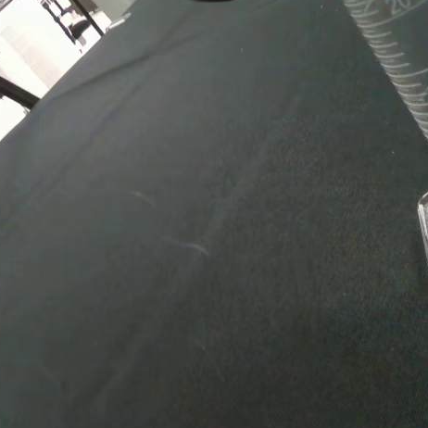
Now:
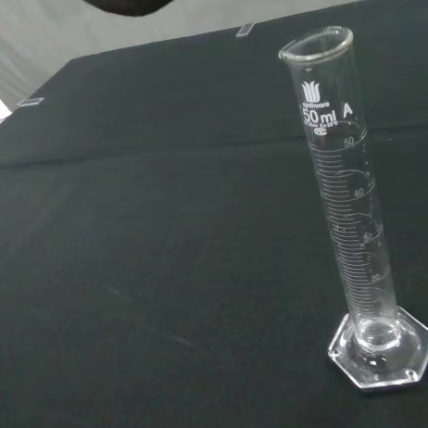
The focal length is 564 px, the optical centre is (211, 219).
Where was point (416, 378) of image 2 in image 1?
out of view
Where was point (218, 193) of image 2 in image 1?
[284, 47]
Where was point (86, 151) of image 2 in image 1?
[152, 50]
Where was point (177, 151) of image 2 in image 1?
[245, 16]
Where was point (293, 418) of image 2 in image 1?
[338, 357]
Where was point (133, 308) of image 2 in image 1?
[151, 211]
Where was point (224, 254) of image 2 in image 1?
[276, 120]
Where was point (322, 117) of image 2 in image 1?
out of view
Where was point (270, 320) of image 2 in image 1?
[325, 198]
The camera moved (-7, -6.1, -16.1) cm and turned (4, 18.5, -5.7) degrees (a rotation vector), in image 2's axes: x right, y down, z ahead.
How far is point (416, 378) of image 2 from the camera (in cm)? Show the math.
Match in image 1: out of view, so can't triangulate
Estimated depth ~ 32.2 cm
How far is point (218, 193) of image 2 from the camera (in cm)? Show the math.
Match in image 1: (284, 47)
Lens distortion: small
With the camera's turn undone = (284, 47) rotated by (-4, -18.5, 5.7) degrees = (115, 87)
Disparity in y = 87 - 193 = -106 px
Pixels from centre = 87 - 219 = -132 px
Depth = (focal length * move down - pixels from centre * move ahead) / disparity = (564 * (-6.1) - (-132) * (-16.1)) / (-106) = (-3440.4 - 2125.2) / (-106) = -5565.6 / (-106) = 52.5 cm
